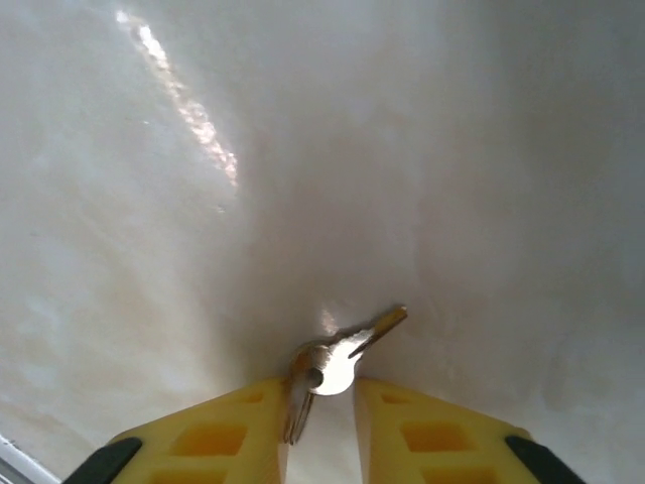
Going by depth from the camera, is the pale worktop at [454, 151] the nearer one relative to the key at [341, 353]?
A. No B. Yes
B. Yes
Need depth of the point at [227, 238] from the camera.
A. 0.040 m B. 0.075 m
B. 0.075 m
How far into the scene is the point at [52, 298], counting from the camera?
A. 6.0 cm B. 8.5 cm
B. 8.5 cm
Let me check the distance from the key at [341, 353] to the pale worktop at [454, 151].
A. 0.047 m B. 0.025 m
A. 0.047 m
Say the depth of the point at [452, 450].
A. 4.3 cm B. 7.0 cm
B. 7.0 cm
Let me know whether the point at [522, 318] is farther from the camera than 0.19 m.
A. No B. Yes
A. No
